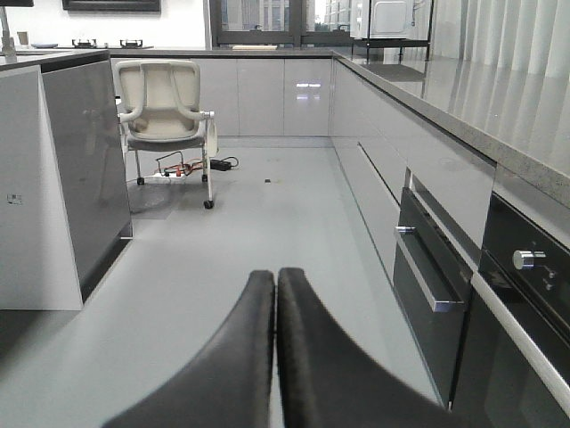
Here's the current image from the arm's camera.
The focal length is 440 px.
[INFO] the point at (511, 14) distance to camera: 200.9 cm
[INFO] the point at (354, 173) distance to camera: 262.3 cm
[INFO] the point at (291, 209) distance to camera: 261.7 cm
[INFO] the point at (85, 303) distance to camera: 174.2 cm
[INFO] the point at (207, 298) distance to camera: 176.8 cm
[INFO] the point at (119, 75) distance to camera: 234.0 cm
